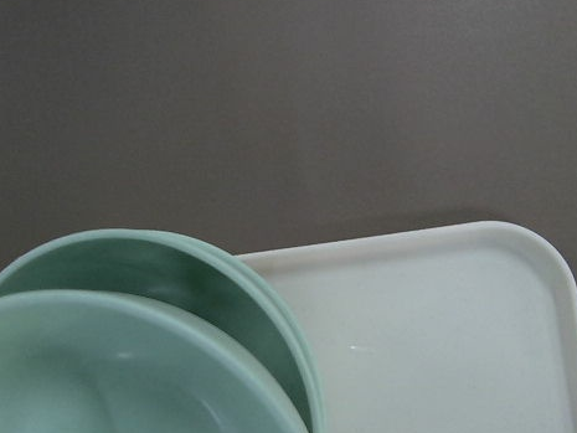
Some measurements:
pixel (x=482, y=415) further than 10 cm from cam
yes

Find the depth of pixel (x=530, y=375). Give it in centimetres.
24.5 cm

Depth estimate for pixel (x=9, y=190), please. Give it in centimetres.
28.3 cm

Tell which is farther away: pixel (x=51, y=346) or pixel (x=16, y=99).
pixel (x=16, y=99)

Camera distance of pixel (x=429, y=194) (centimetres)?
25.7 cm

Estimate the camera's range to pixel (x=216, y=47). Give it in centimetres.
27.4 cm

